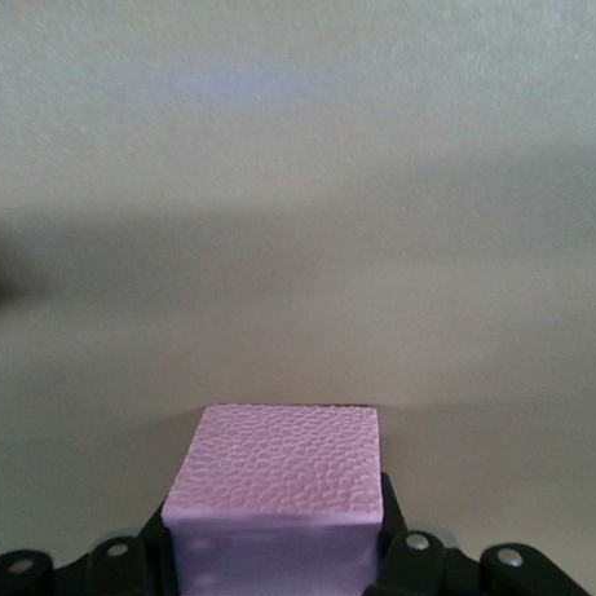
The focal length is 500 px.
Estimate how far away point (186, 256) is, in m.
0.158
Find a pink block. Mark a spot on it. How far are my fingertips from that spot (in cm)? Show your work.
Where the fingertips would meet: pixel (284, 494), depth ≈ 16.4 cm
Pink block: pixel (272, 511), depth ≈ 11.8 cm
Forward = object depth − fingertip depth = 11.8 − 16.4 = -4.6 cm
Right of the fingertips ≈ 0.0 cm
Down from the fingertips ≈ -1.3 cm
Distance = √(forward² + right² + down²) = √((-4.6)² + 0.0² + (-1.3)²) = 4.8 cm
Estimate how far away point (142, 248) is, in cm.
15.8
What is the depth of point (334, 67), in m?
0.141
